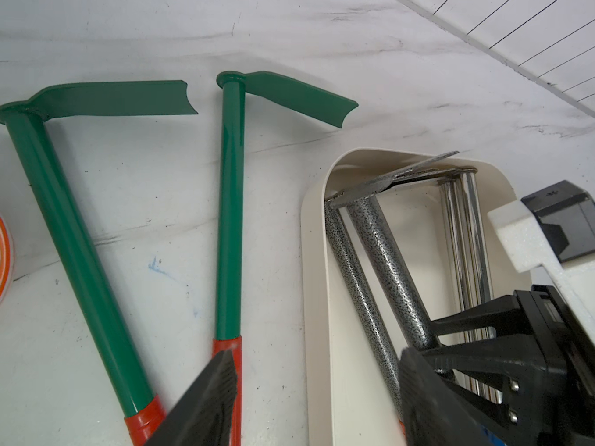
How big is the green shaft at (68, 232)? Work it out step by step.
True size ≈ 22.4 cm
Opposite edges: (18, 111), (142, 408)
Apparent size = √((142 − 18)² + (408 − 111)²) = 322 px
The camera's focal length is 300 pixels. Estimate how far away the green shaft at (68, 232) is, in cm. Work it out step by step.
Distance = focal length × true size ÷ apparent size = 300 × 22.4 ÷ 322 = 20.9 cm
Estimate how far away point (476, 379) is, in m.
0.20
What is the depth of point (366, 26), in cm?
40.5
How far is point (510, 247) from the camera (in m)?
0.16
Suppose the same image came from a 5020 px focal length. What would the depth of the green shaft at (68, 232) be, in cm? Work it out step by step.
Distance = focal length × true size ÷ apparent size = 5020 × 22.4 ÷ 322 = 349.2 cm
